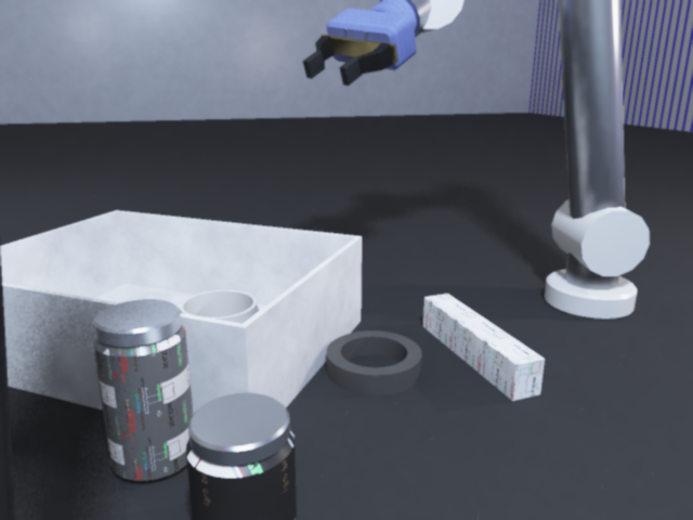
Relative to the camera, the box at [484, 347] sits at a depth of 643mm.
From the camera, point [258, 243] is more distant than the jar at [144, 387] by 359mm.
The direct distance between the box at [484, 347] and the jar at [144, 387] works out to 364mm.
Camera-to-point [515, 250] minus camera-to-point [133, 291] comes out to 217mm.
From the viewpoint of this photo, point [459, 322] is 688mm away.
